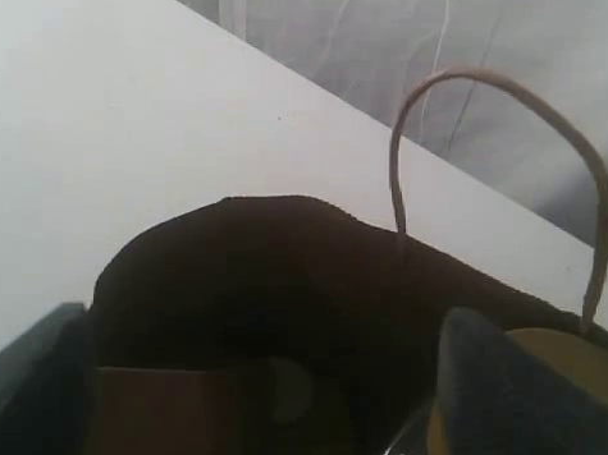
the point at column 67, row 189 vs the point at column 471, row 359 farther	point at column 67, row 189
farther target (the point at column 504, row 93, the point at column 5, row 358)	point at column 504, row 93
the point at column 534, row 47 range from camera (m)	0.64
